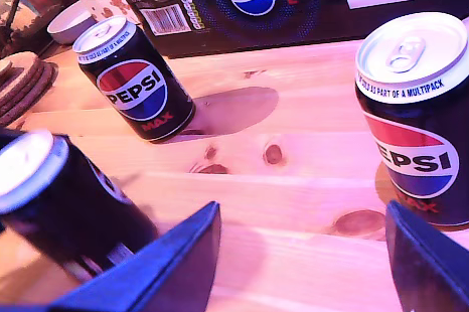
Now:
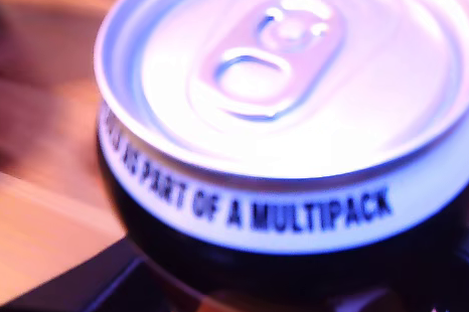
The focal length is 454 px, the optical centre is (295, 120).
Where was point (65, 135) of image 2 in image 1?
[251, 152]
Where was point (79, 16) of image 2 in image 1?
[241, 94]
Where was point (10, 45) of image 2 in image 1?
[206, 118]
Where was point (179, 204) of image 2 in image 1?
moved
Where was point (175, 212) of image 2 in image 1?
moved
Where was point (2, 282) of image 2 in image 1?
[244, 219]
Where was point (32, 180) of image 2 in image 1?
[242, 176]
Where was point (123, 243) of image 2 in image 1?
on the gripper
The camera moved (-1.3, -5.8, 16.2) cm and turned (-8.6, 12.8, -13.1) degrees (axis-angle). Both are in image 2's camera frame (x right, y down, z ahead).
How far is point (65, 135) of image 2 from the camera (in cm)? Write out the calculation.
Match in image 1: (251, 152)
Lens distortion: small
Corrected for the turn = (251, 152) rotated by (8.6, -12.8, 13.1) degrees = (146, 60)
Parallax in x = 146 − 65 = 81 px
Pixels from centre = 146 − 295 = -149 px
Depth = (focal length × move right − pixels from centre × move ahead) ÷ parallax = (454 × (-1.3) − (-149) × 16.2) ÷ 81 = (-590.2 − (-2413.8)) ÷ 81 = 1823.6 ÷ 81 = 22.5 cm
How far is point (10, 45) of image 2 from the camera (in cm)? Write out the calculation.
Match in image 1: (206, 118)
Lens distortion: small
Corrected for the turn = (206, 118) rotated by (8.6, -12.8, 13.1) degrees = (104, 13)
Parallax in x = 104 − 10 = 94 px
Pixels from centre = 104 − 295 = -191 px
Depth = (focal length × move right − pixels from centre × move ahead) ÷ parallax = (454 × (-1.3) − (-191) × 16.2) ÷ 94 = (-590.2 − (-3094.2)) ÷ 94 = 2504 ÷ 94 = 26.6 cm
